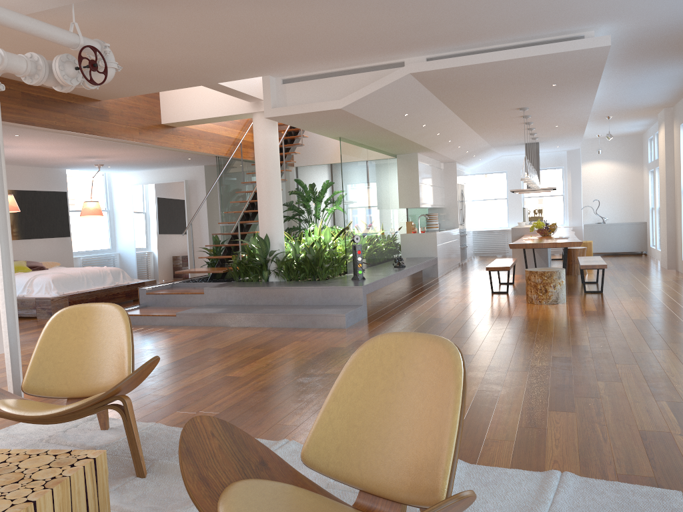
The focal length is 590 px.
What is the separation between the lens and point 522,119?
9119 millimetres

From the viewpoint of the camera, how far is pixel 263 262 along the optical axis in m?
7.64

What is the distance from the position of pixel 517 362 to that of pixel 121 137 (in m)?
5.54

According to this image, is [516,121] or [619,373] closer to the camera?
[619,373]

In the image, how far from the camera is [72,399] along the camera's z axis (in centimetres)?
306

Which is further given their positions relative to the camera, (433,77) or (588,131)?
(588,131)

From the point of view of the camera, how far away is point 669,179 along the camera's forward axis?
9902 millimetres

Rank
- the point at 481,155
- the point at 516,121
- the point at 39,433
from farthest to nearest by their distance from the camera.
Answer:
the point at 481,155 > the point at 516,121 > the point at 39,433

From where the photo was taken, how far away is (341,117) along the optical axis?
657 cm

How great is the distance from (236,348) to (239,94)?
10.8ft

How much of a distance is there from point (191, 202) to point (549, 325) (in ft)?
26.7

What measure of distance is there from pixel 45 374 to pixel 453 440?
231 centimetres

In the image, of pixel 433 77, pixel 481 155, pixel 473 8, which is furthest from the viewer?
pixel 481 155

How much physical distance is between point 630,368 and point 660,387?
465 mm

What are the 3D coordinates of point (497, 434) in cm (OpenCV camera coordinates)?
(79, 91, 300)

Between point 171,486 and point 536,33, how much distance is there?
4.75 m

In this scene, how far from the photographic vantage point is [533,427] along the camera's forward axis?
10.1 feet

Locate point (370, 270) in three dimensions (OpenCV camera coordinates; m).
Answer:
(0.42, 0.21, 8.65)

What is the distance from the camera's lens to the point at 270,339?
576 centimetres

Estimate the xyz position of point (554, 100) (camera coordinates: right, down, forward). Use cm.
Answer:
(275, -201, 764)

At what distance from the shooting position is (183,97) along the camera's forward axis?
315 inches

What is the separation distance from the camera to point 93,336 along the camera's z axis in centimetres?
319
